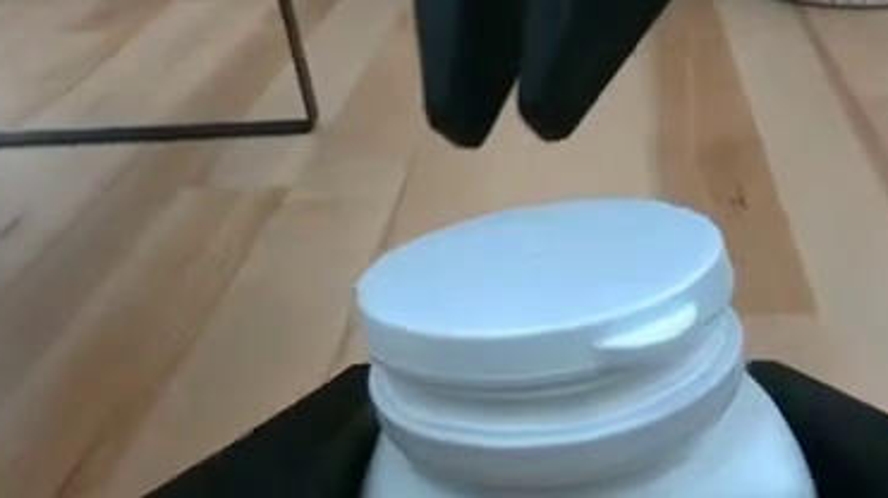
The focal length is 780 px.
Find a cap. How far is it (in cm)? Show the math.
Pixel: (544, 290)
Opposite edges: (363, 319), (730, 269)
Apparent size = sqrt((730 - 363)^2 + (319 - 269)^2) = 370 px
Real size: about 3.6 cm
Distance = focal length * real size / apparent size = 780 * 3.6 / 370 = 7.6 cm
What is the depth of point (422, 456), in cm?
7.5
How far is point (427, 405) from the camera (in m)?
0.074
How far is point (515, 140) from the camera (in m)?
0.314
